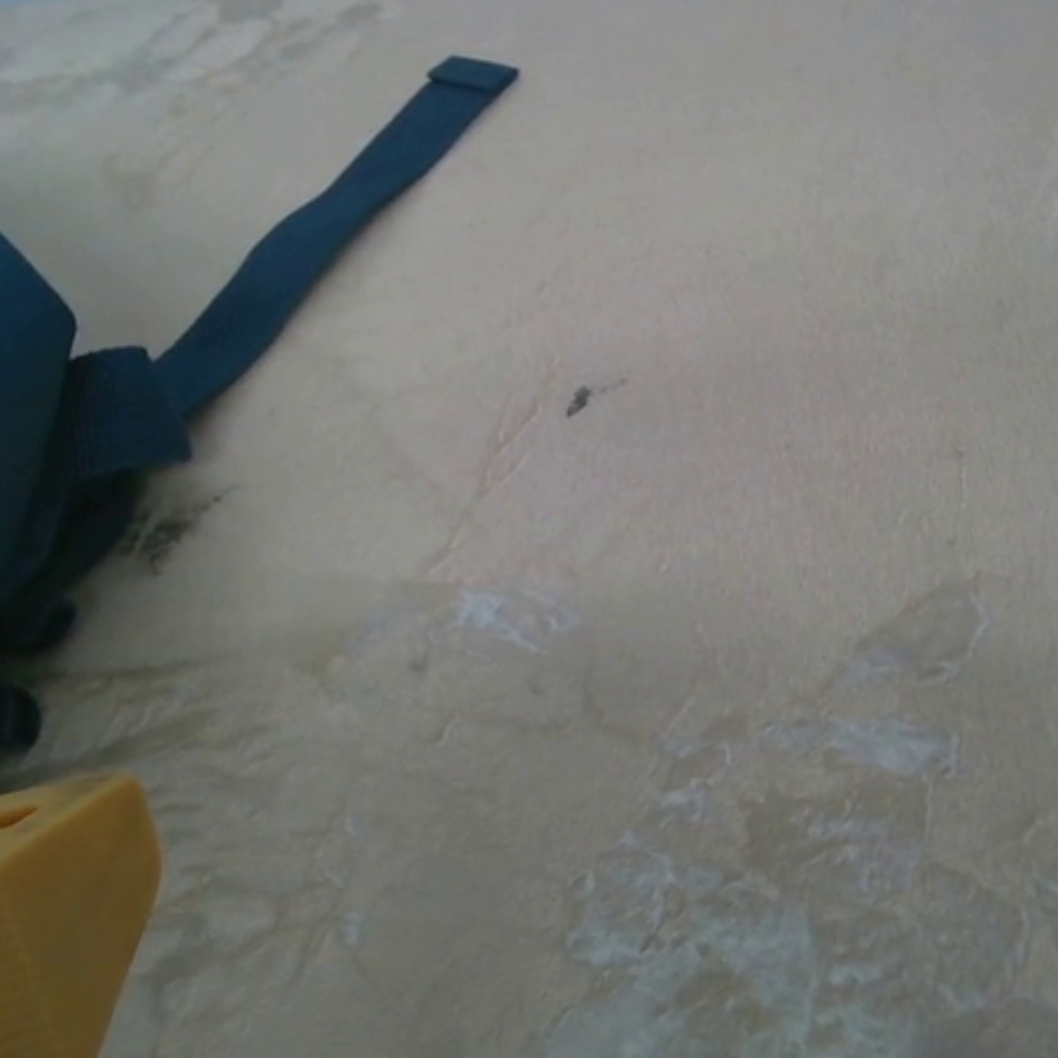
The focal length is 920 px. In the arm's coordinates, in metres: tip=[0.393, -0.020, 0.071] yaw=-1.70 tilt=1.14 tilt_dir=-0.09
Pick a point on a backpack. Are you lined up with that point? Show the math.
Backpack: at (12, 449)
Spot straight below the gripper: (660, 962)
Error right in the picture ≈ -0.106 m
Error up in the picture ≈ 0.073 m
Picture right, in the arm's axes = (cos(yaw), sin(yaw)) = (cos(-1.70), sin(-1.70)) = (-0.129, -0.992)
Picture up, in the arm's axes = (-sin(yaw), cos(yaw)) = (0.992, -0.129)
Move = error right · picture right + error up · picture up = -0.106 · (-0.129, -0.992) + 0.073 · (0.992, -0.129) = (0.086, 0.096) m
Target = tip + move = (0.393, -0.020) + (0.086, 0.096) = (0.479, 0.076) m
Length of the move = √(0.086² + 0.096²) = 0.129 m
Lined up (within 0.02 m)? 0.129 ≥ 0.02, so no
